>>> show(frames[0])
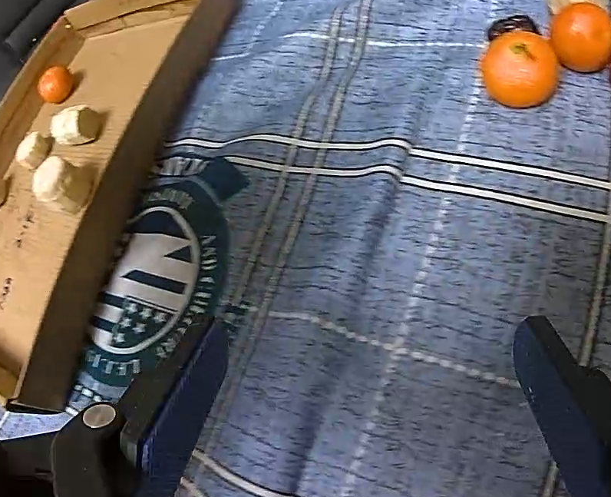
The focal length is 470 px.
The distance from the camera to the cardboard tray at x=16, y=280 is 28.1 centimetres.
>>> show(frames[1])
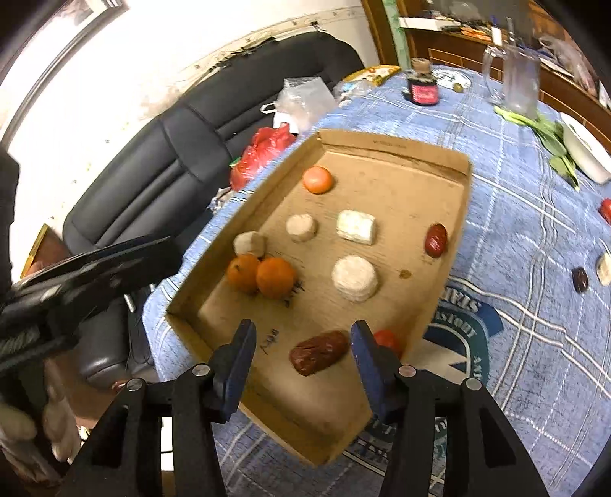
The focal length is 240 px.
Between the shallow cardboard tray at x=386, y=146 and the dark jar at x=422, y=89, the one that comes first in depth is the shallow cardboard tray.
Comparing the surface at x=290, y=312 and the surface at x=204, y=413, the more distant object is the surface at x=290, y=312.
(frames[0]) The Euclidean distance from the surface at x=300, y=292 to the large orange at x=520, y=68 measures 13.1 centimetres.
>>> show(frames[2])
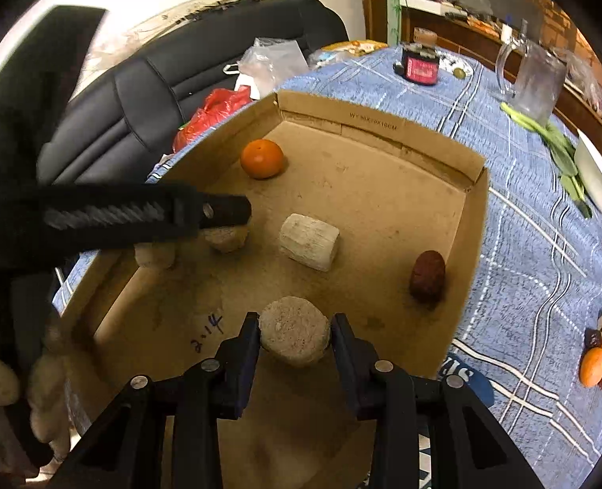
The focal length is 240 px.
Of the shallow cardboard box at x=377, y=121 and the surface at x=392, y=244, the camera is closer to the surface at x=392, y=244.
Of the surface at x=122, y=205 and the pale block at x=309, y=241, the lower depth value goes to the surface at x=122, y=205.
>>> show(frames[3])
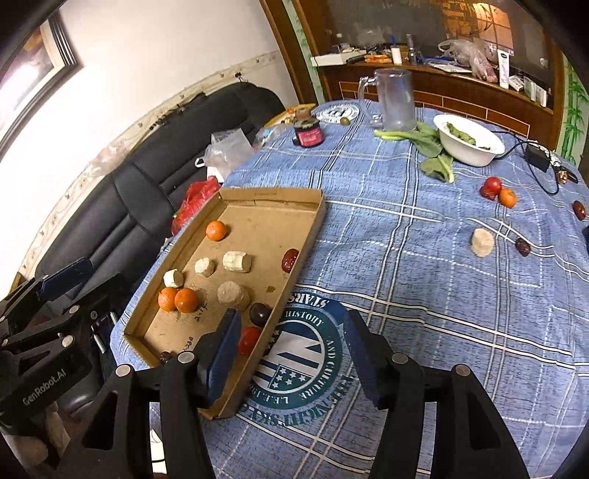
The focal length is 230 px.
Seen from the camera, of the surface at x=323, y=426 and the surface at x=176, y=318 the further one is the surface at x=176, y=318.
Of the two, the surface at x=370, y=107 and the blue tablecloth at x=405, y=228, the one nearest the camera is the blue tablecloth at x=405, y=228.
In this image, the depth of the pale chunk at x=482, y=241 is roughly 19.4 centimetres.
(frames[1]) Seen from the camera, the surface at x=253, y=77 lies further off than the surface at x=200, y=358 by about 60.7 centimetres.
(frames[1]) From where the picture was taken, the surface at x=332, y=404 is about 15.3 centimetres away.
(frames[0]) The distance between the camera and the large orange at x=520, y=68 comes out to 16.8 centimetres.
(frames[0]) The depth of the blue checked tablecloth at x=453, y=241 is 17.9 centimetres.
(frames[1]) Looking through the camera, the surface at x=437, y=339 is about 15.1 centimetres away.
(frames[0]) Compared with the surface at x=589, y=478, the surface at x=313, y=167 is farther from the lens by 16.0 centimetres.
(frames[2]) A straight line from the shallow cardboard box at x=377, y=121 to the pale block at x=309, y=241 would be 12.5 centimetres long.
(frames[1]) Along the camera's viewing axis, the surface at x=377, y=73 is 82.6 centimetres out.
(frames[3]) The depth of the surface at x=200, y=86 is 100.0 centimetres.
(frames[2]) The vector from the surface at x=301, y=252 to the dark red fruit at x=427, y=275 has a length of 7.2 centimetres.
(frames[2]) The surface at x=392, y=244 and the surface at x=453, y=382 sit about 10.1 centimetres from each other.
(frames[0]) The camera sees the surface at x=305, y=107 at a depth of 23.5 centimetres.
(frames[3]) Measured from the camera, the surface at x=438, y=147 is 31.1 centimetres away.
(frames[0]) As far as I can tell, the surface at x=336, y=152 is 21.9 centimetres from the camera.
